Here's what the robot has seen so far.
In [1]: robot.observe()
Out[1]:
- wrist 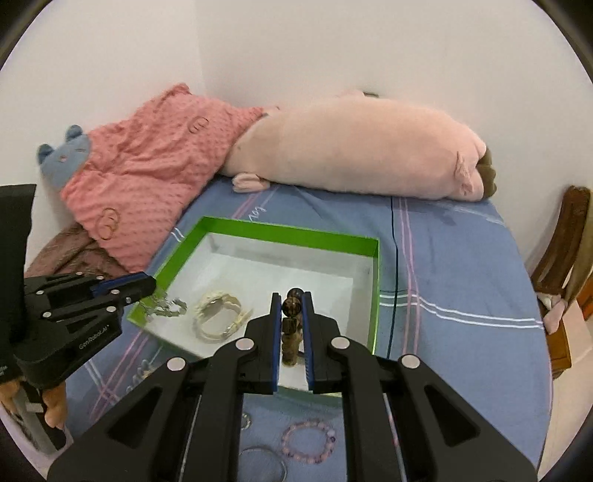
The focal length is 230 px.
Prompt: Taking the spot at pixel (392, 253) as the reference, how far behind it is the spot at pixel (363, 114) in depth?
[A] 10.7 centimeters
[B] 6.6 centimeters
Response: [B] 6.6 centimeters

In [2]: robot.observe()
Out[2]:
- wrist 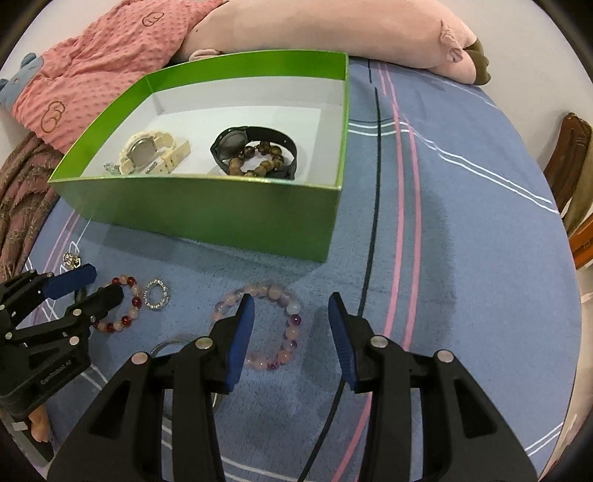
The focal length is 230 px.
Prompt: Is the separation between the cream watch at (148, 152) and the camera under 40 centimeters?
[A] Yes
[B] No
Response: [A] Yes

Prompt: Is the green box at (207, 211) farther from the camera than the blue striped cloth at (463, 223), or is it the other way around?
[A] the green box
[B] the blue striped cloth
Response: [B] the blue striped cloth

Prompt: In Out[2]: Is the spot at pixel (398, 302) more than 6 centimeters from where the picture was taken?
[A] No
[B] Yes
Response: [B] Yes

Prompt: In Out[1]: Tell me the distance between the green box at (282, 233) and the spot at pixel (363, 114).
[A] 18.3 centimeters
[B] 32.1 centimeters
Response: [B] 32.1 centimeters

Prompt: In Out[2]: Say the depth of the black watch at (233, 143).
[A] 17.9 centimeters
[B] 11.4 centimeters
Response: [A] 17.9 centimeters

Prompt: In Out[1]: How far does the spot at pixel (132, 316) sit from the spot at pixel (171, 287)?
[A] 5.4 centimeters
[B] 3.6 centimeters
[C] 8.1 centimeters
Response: [C] 8.1 centimeters

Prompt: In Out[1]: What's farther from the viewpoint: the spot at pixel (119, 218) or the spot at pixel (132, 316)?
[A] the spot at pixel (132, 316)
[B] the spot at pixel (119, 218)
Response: [B] the spot at pixel (119, 218)

